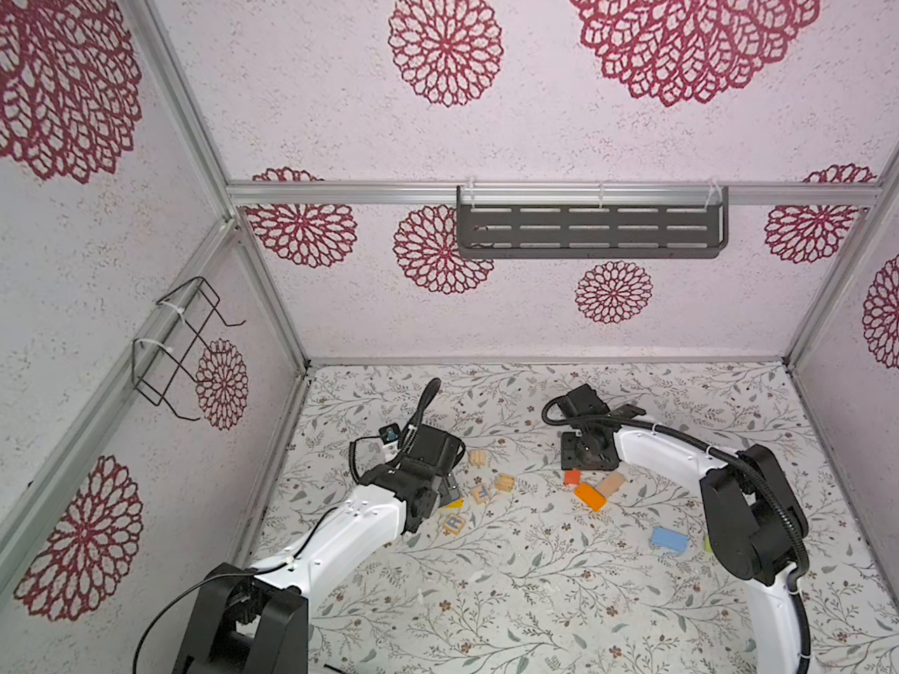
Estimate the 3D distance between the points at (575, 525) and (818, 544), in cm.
44.2
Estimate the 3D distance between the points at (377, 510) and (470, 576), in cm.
38.7
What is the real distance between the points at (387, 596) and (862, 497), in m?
0.943
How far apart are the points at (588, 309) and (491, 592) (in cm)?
65.2
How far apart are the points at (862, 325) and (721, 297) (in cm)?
27.9
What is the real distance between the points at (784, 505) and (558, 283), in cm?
70.5
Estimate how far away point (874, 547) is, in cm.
99.5
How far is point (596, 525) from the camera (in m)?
0.971
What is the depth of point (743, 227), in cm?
102.6
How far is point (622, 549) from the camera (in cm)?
94.3
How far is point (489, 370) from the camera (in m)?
1.230
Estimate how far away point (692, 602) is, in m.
0.881
